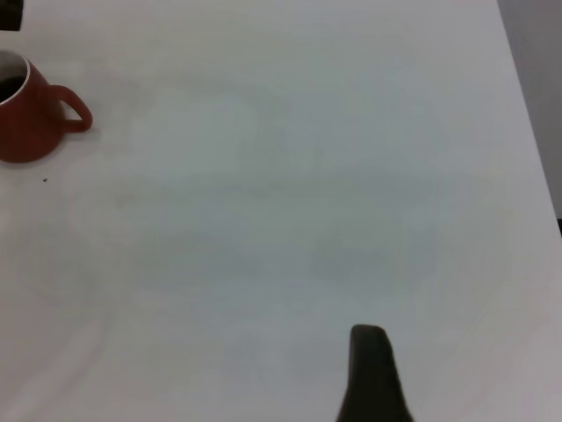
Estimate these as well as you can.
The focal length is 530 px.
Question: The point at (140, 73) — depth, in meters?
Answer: approximately 0.651m

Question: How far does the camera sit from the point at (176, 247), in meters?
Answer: approximately 0.534m

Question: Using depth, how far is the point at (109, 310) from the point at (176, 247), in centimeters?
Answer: approximately 8.7cm

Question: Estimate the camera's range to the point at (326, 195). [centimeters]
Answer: approximately 56.5cm

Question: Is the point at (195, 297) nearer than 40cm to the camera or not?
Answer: no

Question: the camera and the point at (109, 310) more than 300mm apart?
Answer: yes

